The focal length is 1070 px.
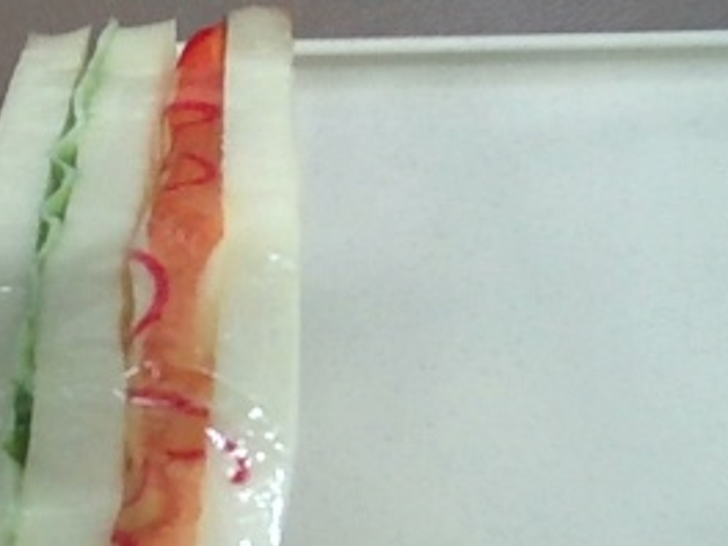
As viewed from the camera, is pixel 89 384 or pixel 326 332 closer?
pixel 89 384

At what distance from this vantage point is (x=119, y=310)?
5.51 inches

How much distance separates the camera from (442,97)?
0.819 ft

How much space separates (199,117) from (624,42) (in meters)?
0.121

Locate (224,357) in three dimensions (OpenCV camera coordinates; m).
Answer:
(-0.018, 0.011, 0.138)

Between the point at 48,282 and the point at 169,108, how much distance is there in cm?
3.8

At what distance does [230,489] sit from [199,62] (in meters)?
0.076

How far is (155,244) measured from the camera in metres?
0.147

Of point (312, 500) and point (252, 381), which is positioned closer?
point (252, 381)

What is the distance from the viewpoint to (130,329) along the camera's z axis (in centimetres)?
13.8

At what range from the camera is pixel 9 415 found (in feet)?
0.431

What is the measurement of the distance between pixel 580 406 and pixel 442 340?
36mm

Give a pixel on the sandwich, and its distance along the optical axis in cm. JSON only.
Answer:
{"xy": [117, 472], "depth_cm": 12.6}

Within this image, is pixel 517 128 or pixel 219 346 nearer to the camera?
pixel 219 346

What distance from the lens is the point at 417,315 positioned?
25.4 centimetres

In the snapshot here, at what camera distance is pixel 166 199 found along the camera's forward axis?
154mm

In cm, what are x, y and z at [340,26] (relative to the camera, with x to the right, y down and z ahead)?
(-0.6, -5.6, 24.8)

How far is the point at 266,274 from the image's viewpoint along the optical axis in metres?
0.148
